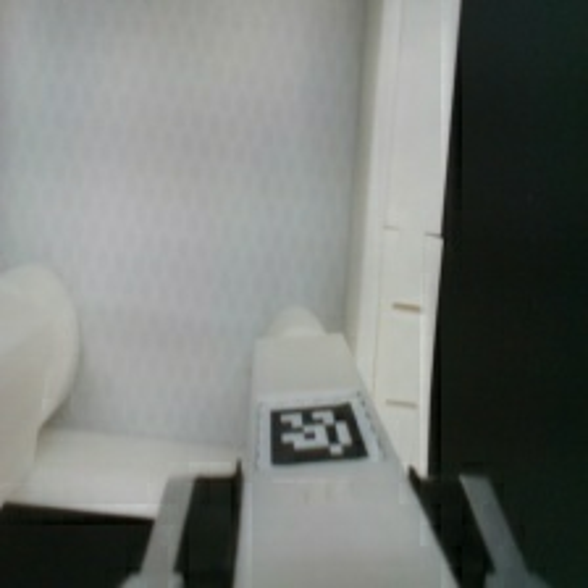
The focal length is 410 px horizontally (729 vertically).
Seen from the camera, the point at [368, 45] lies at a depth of 15.4cm.
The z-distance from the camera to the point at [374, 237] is 14.6cm.
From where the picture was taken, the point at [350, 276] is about 16.5cm away.
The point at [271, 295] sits 17.1cm from the camera.
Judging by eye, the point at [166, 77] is 16.1cm from the camera.
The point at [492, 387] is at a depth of 18.4cm.
